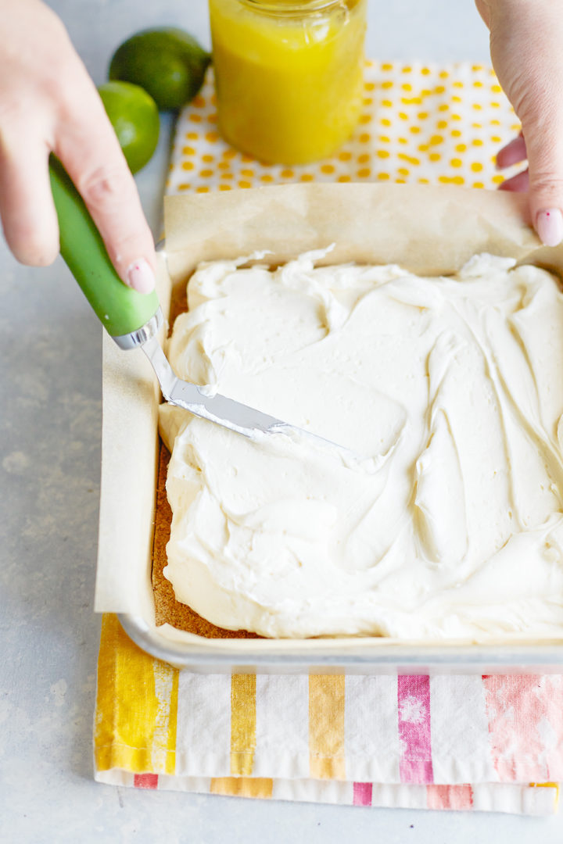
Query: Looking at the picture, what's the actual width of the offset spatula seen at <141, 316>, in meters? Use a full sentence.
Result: The offset spatula seen at <141, 316> is roughly 0.024m across.
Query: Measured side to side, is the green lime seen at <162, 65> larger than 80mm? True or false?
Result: false
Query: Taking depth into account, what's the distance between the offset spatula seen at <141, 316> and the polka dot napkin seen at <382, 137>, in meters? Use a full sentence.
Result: The Euclidean distance from the offset spatula seen at <141, 316> to the polka dot napkin seen at <382, 137> measures 0.281m.
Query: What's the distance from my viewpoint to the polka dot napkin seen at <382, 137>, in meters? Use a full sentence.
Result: Relative to the camera, the polka dot napkin seen at <382, 137> sits at a depth of 0.711m.
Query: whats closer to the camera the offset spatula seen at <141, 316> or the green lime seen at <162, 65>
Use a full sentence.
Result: Of the offset spatula seen at <141, 316> and the green lime seen at <162, 65>, nearest the camera position is the offset spatula.
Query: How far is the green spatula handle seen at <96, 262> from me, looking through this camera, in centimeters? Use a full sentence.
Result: The green spatula handle seen at <96, 262> appears at a camera distance of 47.0cm.
